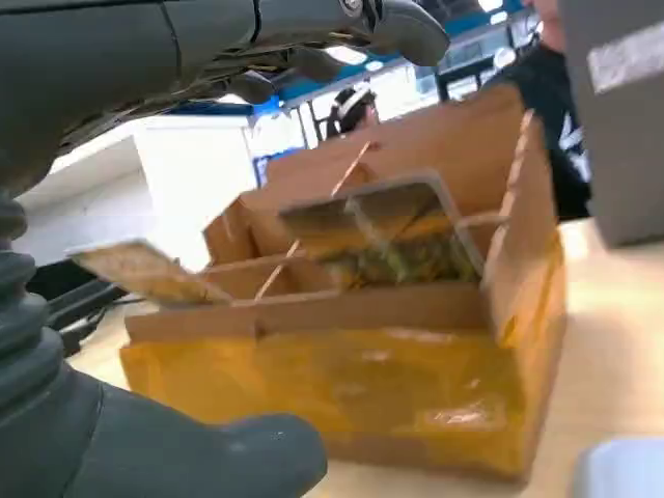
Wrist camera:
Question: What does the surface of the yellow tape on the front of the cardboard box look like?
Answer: It looks shiny and see-through, with bright glare spots reflecting off it.

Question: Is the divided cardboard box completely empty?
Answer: No, it isn't.

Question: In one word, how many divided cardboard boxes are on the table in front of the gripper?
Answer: One

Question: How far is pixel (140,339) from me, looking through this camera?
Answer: 22.6 cm.

